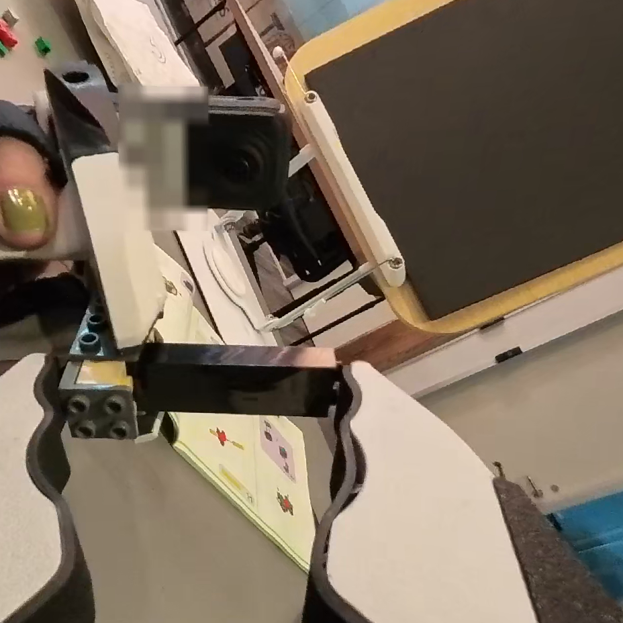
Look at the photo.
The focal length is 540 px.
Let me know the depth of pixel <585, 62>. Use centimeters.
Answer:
60.0
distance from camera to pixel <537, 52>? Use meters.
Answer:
0.605
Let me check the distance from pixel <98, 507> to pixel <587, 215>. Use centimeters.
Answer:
48.5
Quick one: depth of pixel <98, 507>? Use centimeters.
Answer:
23.7
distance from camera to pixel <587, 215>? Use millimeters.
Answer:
551
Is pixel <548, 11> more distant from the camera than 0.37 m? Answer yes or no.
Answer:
yes
